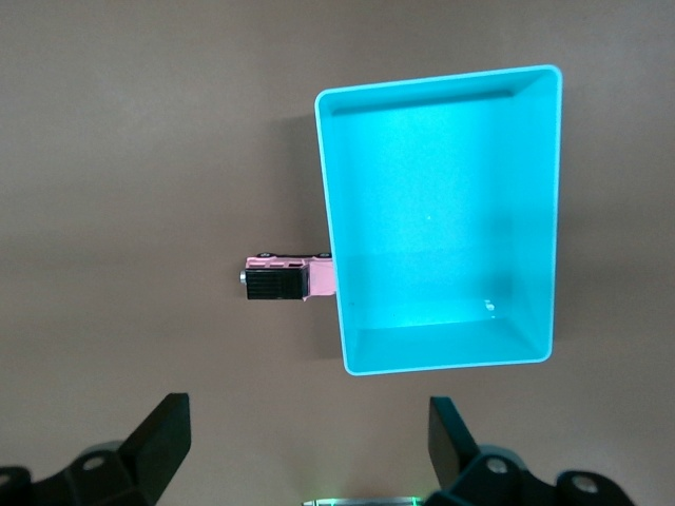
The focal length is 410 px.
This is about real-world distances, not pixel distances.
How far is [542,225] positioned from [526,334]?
0.489 feet

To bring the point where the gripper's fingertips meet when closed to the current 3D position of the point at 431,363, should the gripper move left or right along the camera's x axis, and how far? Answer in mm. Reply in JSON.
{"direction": "right", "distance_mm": 122}

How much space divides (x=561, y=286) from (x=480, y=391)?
0.193 meters

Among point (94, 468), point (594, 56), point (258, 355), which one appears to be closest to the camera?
point (94, 468)

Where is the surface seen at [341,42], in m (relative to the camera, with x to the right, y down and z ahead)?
(0.001, -0.252, 0.483)

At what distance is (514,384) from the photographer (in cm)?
60.0

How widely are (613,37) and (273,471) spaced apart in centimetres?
76.4

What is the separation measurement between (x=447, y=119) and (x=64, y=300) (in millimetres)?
588

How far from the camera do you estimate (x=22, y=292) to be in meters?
0.585

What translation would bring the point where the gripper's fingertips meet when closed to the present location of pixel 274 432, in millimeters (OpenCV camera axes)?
(-91, 220, 473)

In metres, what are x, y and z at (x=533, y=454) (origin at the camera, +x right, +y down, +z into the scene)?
(0.302, 0.314, 0.632)

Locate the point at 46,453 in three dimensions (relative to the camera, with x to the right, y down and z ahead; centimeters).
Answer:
(-47.9, 32.6, 66.2)

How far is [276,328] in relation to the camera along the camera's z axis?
0.588 m

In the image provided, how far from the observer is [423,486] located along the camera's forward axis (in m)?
0.656

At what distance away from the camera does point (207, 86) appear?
19.75 inches

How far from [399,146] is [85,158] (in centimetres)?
40.8

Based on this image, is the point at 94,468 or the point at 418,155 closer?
the point at 94,468

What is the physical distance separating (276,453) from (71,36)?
2.114 feet

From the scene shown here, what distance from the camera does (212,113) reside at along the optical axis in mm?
510

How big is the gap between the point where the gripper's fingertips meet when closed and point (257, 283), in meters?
0.368

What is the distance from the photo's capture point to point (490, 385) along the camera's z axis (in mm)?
602

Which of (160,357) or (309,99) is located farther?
(160,357)

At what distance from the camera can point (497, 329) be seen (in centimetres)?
54.6

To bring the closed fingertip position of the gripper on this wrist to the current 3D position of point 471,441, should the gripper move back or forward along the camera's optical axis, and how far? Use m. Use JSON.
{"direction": "back", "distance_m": 0.047}

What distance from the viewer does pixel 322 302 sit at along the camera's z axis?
1.886 ft

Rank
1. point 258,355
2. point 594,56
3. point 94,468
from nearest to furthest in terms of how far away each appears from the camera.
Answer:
point 94,468 → point 594,56 → point 258,355

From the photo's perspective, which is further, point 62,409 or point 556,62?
point 62,409
